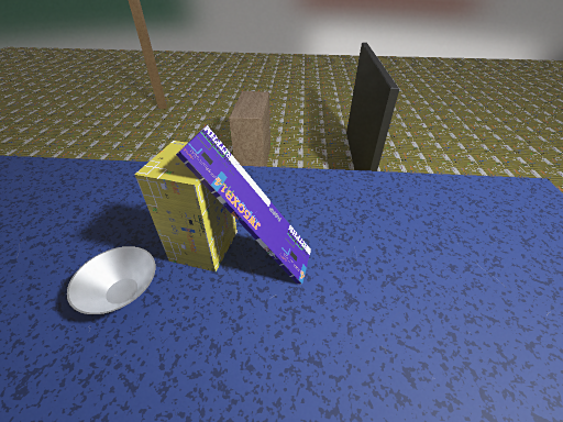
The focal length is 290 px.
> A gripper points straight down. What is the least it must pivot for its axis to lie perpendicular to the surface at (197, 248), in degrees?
90 degrees.
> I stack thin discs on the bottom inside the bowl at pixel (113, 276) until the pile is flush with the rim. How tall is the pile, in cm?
2.7cm.
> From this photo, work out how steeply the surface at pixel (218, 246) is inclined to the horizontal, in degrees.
90 degrees.
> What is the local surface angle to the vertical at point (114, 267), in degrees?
43 degrees.
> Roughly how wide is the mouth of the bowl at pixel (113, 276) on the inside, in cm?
8.5cm.
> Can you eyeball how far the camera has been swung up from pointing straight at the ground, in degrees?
48 degrees.
